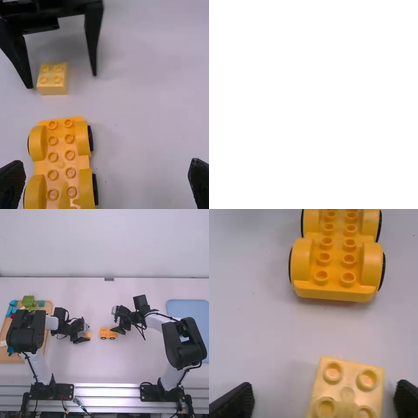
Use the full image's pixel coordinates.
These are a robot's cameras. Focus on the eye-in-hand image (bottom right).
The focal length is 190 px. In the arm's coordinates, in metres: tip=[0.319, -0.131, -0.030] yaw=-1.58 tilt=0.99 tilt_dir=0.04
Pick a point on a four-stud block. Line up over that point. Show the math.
Four-stud block: pixel (331, 411)
Going straight down, the gripper lands at: (324, 391)
Offset right in the image ≈ 0.004 m
Offset up in the image ≈ -0.010 m
Image right, in the arm's axes = (cos(yaw), sin(yaw)) = (cos(-1.58), sin(-1.58)) = (-0.009, -1.000)
Image up, in the arm's axes = (-sin(yaw), cos(yaw)) = (1.000, -0.009)
Move = offset right × image right + offset up × image up = 0.004 × (-0.009, -1.000) + (-0.010) × (1.000, -0.009) = (-0.010, -0.004) m
Goal = tip + move = (0.319, -0.131) + (-0.010, -0.004) = (0.309, -0.135) m
Length of the move = √((-0.010)² + (-0.004)²) = 0.011 m
Lined up before moving (within 0.02 m)? 0.011 < 0.02, so yes
